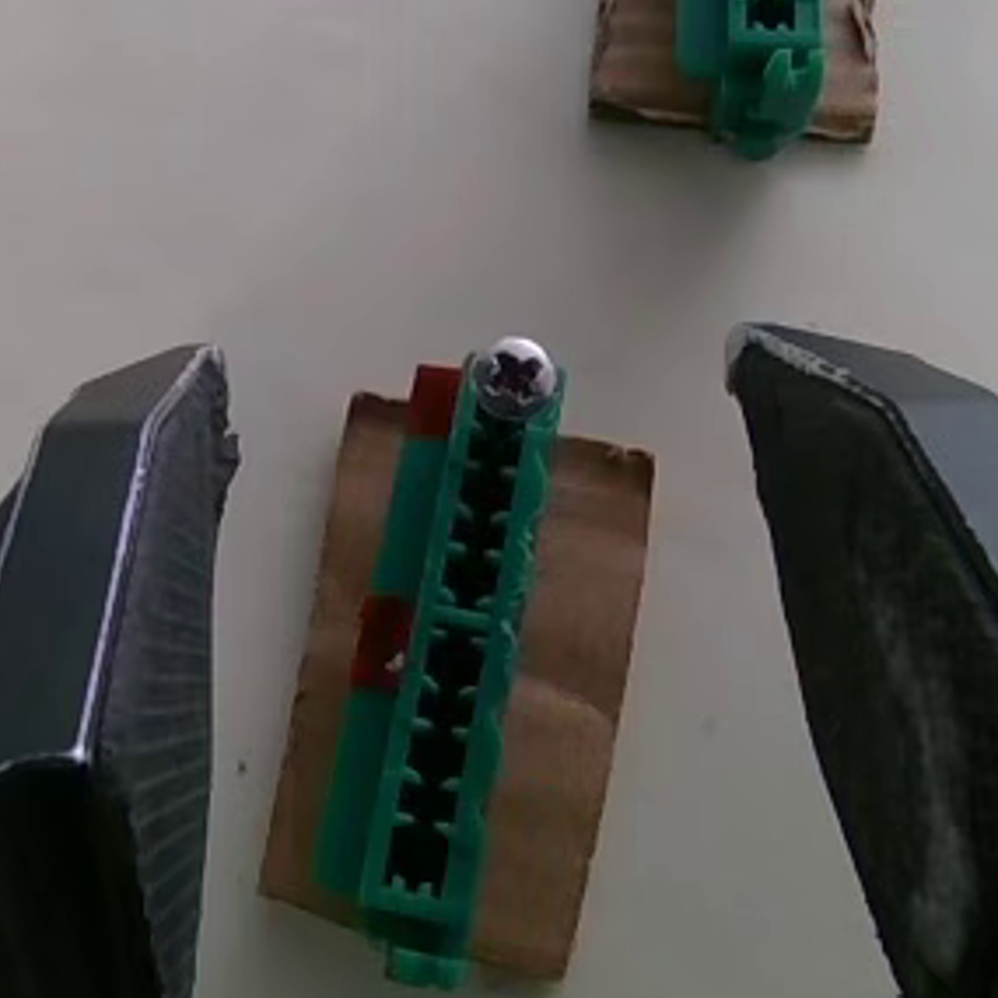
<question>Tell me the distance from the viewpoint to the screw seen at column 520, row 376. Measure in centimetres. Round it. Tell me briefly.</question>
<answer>Approximately 11 cm.</answer>
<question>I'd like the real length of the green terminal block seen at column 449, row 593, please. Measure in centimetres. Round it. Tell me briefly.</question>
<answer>5 cm, roughly.</answer>
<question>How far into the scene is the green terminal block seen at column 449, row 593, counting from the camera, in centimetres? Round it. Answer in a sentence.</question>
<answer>It's about 11 cm away.</answer>
